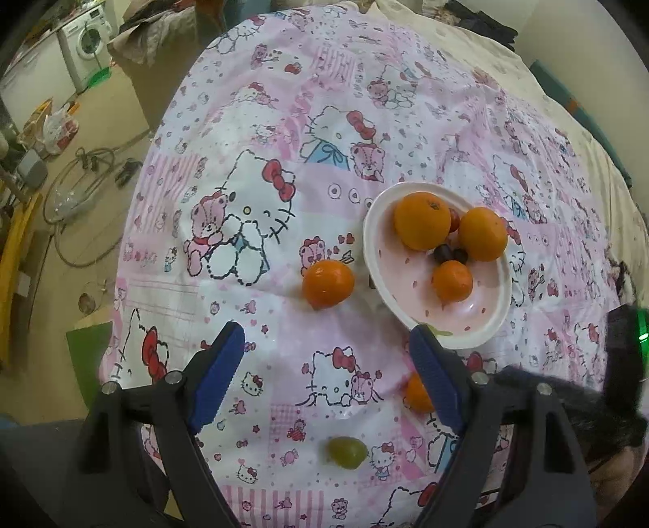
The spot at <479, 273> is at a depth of 268 mm.
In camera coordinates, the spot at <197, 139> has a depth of 257 mm.
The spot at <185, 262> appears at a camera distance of 198 mm.
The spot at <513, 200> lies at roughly 327 mm from the camera.
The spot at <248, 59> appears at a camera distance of 283 mm.
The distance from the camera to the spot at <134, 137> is 831 mm.
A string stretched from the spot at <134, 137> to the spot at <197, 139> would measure 1058 mm.
